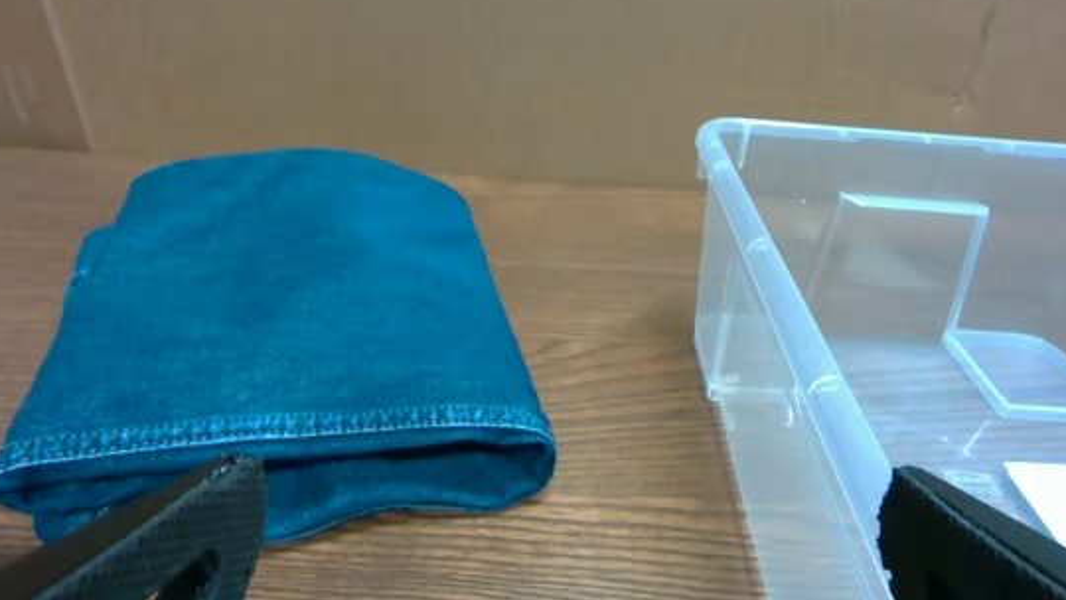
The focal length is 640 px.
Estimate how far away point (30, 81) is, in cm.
58.0
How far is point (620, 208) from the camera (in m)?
0.581
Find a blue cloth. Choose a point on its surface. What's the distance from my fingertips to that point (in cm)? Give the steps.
Where the fingertips would meet: pixel (565, 491), depth ≈ 9.5 cm
Blue cloth: pixel (285, 334), depth ≈ 29.9 cm
Ahead = object depth − fingertip depth = 29.9 − 9.5 = 20.4 cm
Right of the fingertips ≈ -13.3 cm
Down from the fingertips ≈ -0.1 cm
Straight-line distance = √(ahead² + right² + down²) = √(20.4² + (-13.3)² + (-0.1)²) = 24.4 cm
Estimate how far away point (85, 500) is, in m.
0.240
